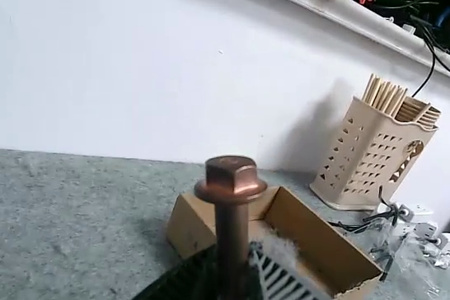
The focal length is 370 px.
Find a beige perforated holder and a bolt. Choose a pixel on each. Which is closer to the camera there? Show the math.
Beige perforated holder: pixel (380, 144), depth ≈ 56.5 cm
Bolt: pixel (230, 231), depth ≈ 10.5 cm
Depths: 10.5 < 56.5
Closer to the camera: bolt
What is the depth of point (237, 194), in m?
0.098
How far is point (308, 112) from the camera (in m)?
0.600
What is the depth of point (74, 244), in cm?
31.2
